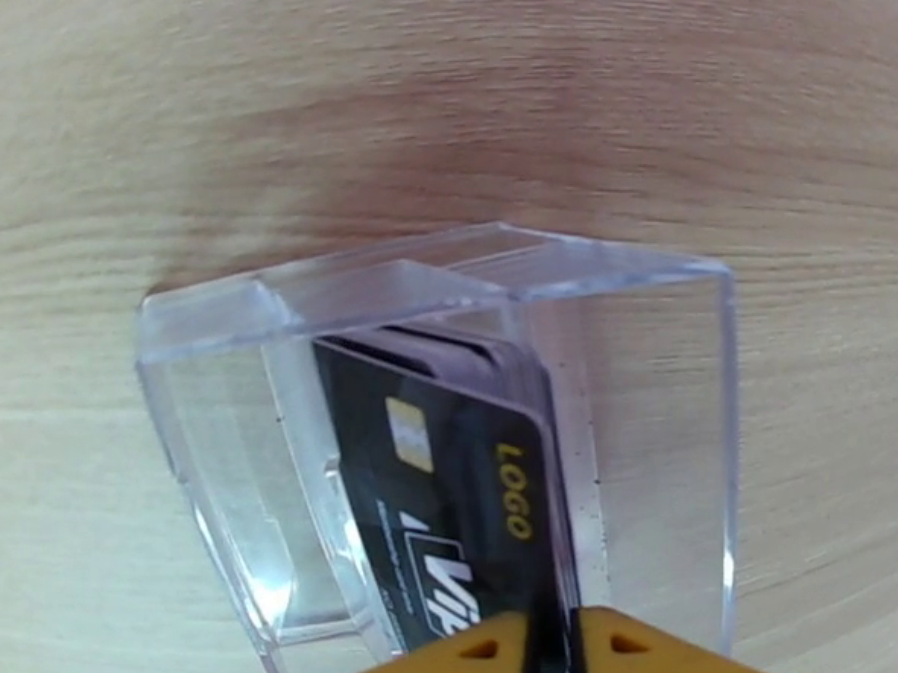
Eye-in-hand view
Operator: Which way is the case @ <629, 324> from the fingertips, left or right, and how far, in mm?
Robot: Right by 19 mm
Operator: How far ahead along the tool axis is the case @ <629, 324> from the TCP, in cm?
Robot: ~8.7 cm
